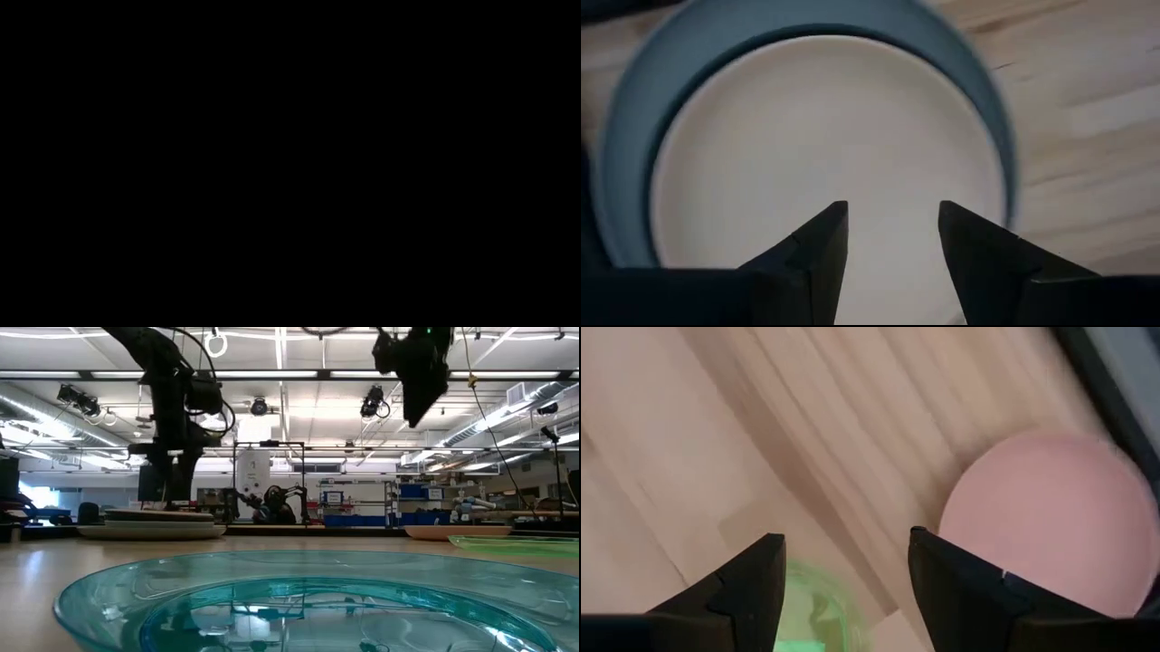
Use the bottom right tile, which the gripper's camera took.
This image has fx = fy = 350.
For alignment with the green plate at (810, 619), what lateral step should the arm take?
Roughly 0.7 in to the left for the green plate at (810, 619).
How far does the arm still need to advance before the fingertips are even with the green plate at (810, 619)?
About 6.0 in.
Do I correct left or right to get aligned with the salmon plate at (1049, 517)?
Hmm, right.
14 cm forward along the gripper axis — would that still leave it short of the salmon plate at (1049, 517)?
yes
